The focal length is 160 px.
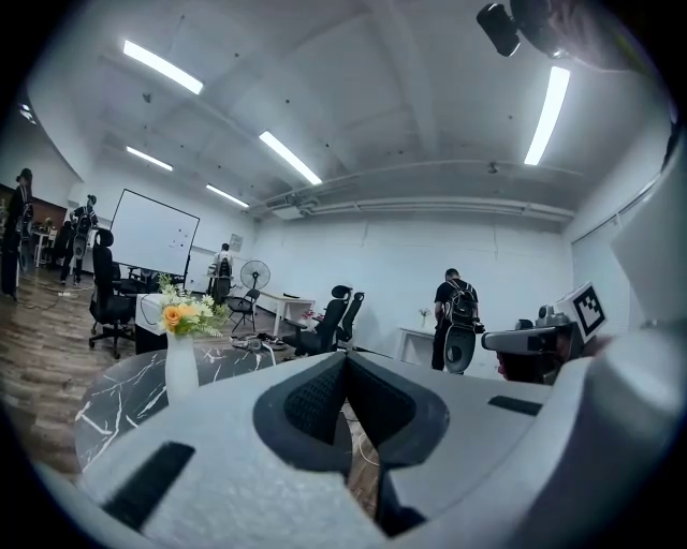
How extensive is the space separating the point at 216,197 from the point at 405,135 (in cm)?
532.9

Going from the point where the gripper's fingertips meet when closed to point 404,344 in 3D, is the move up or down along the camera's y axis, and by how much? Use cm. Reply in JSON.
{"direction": "down", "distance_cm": 116.7}

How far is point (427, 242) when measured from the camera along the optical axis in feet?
8.852

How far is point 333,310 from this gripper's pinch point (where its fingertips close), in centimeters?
158.5

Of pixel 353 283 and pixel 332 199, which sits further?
pixel 332 199

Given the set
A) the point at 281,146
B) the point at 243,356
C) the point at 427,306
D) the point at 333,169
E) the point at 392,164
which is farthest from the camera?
the point at 333,169

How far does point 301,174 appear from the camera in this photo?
126.79 inches

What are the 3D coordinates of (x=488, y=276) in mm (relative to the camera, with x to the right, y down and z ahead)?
(2361, 47, 2093)

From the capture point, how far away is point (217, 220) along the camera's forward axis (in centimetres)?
422.1

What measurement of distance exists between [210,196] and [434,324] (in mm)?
6514

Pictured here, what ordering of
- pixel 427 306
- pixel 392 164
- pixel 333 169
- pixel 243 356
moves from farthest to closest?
pixel 333 169 → pixel 392 164 → pixel 427 306 → pixel 243 356

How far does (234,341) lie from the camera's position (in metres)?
1.985

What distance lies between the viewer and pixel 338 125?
2.146 metres

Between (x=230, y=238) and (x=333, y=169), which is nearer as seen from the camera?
(x=333, y=169)

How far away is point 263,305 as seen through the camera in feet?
15.302

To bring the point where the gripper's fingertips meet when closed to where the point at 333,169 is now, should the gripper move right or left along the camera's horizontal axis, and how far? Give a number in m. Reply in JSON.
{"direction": "left", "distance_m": 0.212}

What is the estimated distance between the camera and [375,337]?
2831 millimetres

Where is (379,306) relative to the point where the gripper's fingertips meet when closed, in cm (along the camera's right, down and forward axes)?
(67.0, 55.7, 280.5)

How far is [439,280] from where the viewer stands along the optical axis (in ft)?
8.158

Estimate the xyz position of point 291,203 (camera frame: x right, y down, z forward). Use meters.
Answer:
(-1.261, -1.729, 3.704)

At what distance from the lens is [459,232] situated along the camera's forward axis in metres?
2.441

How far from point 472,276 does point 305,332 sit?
8.926 feet

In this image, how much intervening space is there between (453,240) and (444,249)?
0.224 metres

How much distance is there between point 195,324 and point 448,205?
9.743 ft

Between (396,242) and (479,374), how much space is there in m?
2.727

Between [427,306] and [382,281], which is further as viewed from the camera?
[382,281]

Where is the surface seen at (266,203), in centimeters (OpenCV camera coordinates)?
(-210.6, -195.0, 404.9)
